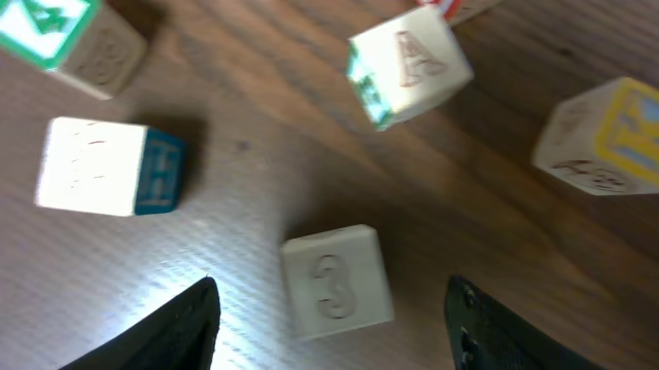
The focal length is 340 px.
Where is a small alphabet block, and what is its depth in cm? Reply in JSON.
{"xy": [110, 162], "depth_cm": 10.7}
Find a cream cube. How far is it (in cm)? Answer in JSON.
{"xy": [598, 145], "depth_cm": 10.8}
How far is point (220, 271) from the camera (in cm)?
13.4
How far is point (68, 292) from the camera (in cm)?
13.2
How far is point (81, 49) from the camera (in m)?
0.114
